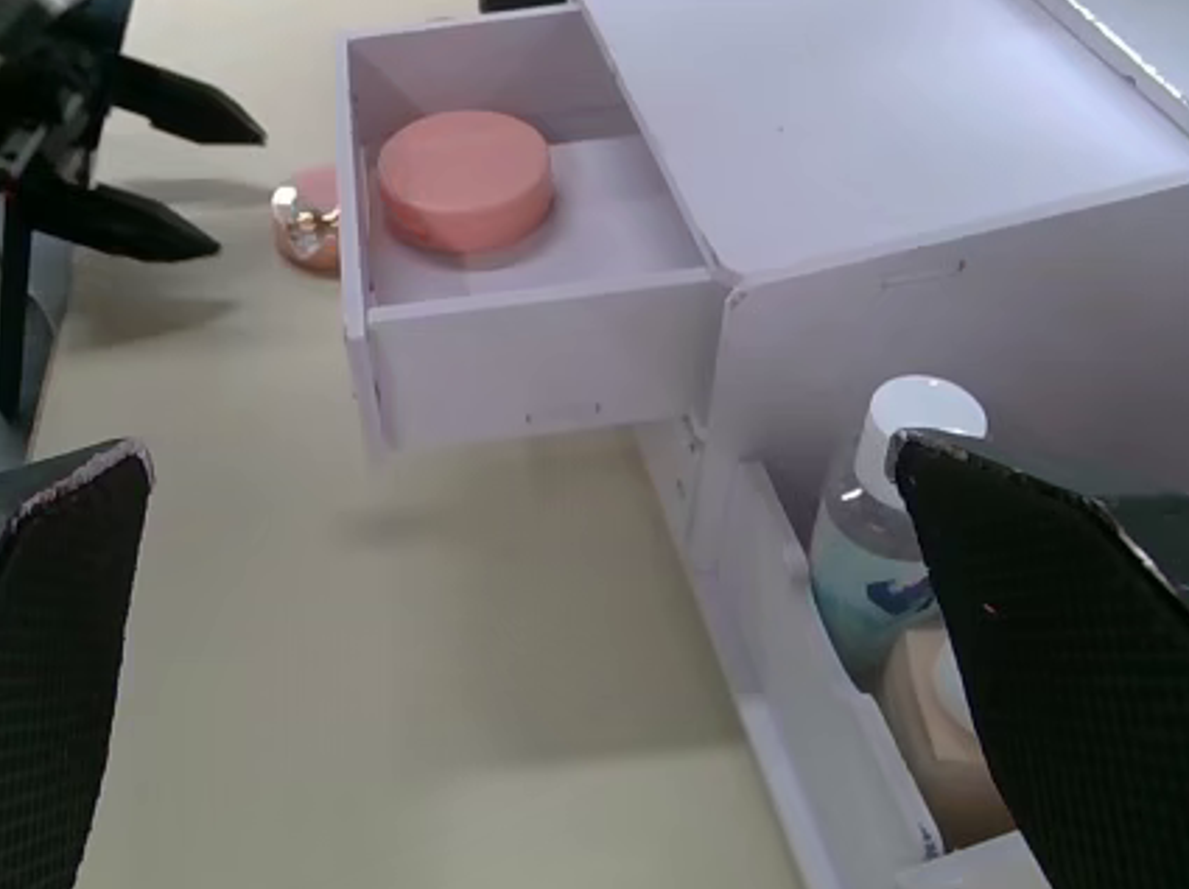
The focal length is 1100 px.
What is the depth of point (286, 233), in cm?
46.3
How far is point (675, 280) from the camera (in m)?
0.257
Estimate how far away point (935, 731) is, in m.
0.220
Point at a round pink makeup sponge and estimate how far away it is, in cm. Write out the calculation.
Pixel: (465, 185)
Edge pixels: (379, 183), (552, 183)
Size in the image = 552 - 379 = 173 px
True size ≈ 5.2 cm
Depth = focal length * true size / size in the image = 1100 * 5.2 / 173 = 33.1 cm
